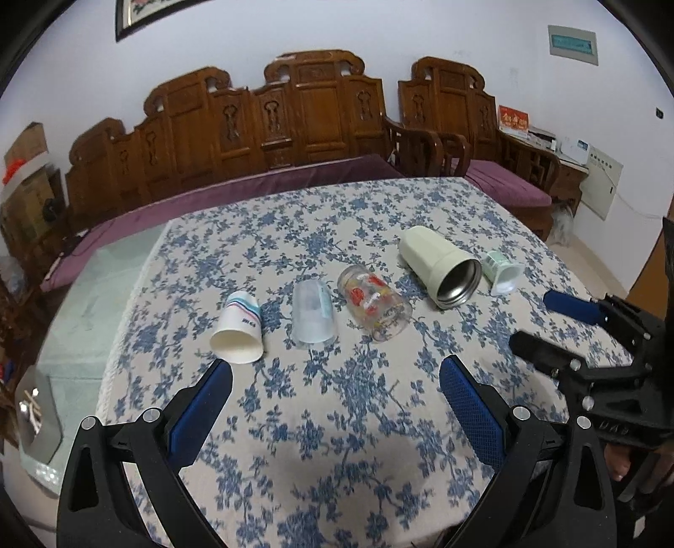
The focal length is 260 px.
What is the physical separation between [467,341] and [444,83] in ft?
5.03

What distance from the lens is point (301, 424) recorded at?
0.27 meters

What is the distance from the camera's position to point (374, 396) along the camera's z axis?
0.29m

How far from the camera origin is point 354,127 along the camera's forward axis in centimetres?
118.5

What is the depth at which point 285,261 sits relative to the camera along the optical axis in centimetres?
47.2

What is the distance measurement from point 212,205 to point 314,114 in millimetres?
699

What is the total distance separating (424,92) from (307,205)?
3.820ft

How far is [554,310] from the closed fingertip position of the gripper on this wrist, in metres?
0.18

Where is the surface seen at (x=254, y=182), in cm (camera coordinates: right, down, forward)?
(-38.5, -48.8, 110.8)

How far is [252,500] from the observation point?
0.646ft

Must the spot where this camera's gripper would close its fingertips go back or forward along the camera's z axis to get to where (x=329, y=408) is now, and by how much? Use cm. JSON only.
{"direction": "forward", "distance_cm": 14.9}

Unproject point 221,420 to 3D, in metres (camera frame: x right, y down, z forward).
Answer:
(-0.142, 0.165, 0.266)

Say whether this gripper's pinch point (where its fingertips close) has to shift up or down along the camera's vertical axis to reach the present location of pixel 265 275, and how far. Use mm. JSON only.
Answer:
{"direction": "up", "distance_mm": 55}

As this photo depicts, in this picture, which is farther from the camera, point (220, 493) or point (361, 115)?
point (361, 115)

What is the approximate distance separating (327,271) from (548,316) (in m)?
0.41

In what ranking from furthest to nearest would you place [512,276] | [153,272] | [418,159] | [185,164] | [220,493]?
1. [185,164]
2. [418,159]
3. [153,272]
4. [512,276]
5. [220,493]

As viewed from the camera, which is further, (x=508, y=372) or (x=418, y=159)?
(x=418, y=159)

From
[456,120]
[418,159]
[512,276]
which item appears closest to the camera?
[512,276]

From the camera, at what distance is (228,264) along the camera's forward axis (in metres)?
0.49

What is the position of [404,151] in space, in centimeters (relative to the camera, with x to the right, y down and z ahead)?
(30.5, -60.7, 102.1)

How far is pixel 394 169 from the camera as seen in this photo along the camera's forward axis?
110.9 cm

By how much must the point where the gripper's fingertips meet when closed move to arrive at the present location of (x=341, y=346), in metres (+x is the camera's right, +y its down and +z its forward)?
(0.007, 0.046, 0.212)

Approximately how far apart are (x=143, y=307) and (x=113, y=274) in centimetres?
25.0

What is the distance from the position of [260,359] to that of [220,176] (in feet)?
3.97

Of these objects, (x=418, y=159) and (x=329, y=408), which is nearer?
(x=329, y=408)

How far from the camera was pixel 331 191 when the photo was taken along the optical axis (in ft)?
2.29

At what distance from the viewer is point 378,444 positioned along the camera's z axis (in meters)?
0.24
